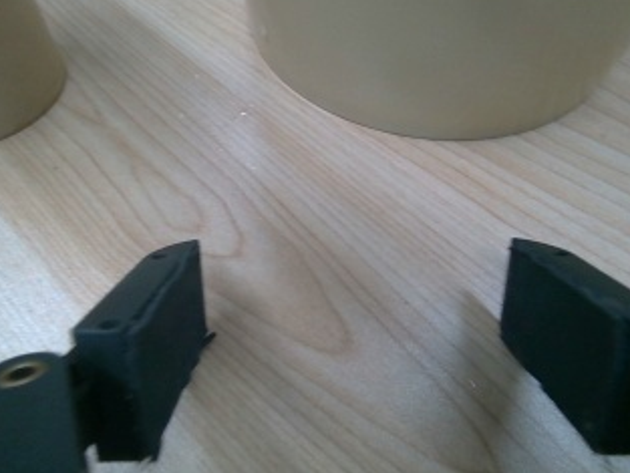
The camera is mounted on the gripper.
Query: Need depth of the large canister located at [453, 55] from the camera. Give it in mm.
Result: 110
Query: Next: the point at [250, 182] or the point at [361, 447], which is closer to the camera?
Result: point at [361, 447]
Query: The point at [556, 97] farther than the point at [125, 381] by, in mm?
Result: 70
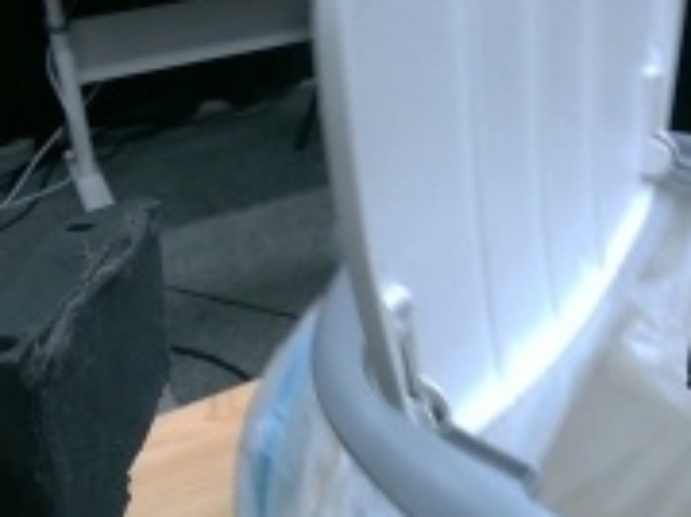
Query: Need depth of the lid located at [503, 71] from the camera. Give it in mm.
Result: 193
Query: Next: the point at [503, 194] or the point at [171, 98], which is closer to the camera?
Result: point at [503, 194]
